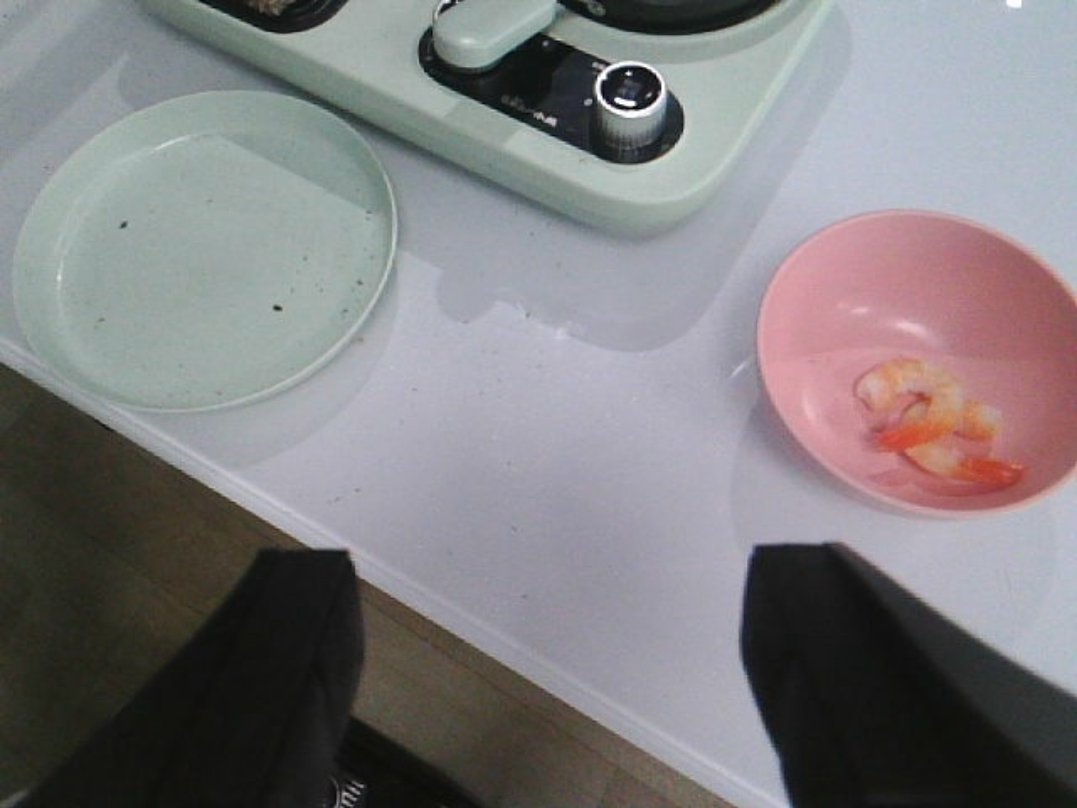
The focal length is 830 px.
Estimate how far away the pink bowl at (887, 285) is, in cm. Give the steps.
Real span ~ 12.6 cm
Edge pixels: (917, 211), (917, 510)
Apparent span = 510 - 211 = 299 px
Distance from the camera = focal length * real span / apparent span = 830 * 12.6 / 299 = 35.0 cm
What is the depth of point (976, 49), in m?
0.470
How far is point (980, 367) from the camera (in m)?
0.370
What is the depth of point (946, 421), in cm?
35.3
